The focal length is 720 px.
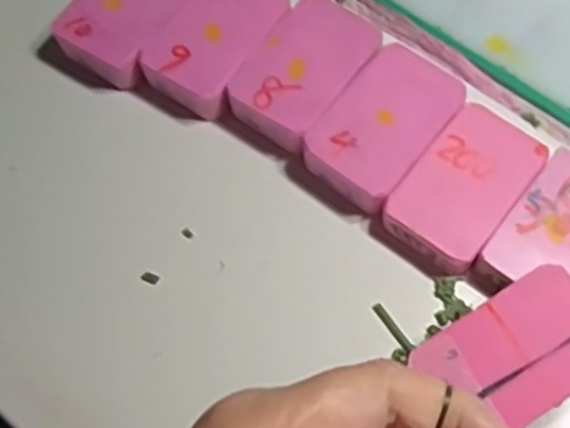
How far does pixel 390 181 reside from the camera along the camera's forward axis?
0.31 m

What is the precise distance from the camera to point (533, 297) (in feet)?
0.89

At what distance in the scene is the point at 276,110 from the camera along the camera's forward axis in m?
0.33

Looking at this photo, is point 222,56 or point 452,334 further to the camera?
point 222,56

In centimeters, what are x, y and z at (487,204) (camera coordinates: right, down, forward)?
(8.8, -0.4, 30.6)

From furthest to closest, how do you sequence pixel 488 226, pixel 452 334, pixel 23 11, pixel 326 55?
pixel 23 11
pixel 326 55
pixel 488 226
pixel 452 334

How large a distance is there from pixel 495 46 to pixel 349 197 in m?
0.11

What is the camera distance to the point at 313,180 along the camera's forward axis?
33.3 centimetres

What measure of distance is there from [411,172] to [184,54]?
12.2 cm

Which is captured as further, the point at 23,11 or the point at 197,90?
the point at 23,11

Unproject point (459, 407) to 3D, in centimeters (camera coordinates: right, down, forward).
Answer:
(4.7, 5.2, 19.3)

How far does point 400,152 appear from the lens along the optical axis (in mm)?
316

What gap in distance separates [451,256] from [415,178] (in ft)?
0.12

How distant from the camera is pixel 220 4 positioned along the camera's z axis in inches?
13.78

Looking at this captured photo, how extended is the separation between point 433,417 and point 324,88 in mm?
178

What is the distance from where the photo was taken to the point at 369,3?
372mm

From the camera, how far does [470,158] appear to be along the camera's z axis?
1.033ft

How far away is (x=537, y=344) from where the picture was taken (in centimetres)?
26.7

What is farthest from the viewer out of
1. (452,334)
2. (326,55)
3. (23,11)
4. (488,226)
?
(23,11)

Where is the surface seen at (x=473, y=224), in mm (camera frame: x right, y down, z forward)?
(81, 5, 304)

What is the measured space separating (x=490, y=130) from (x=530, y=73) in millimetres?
45

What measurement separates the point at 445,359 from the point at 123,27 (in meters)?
0.21

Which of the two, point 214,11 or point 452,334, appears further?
point 214,11
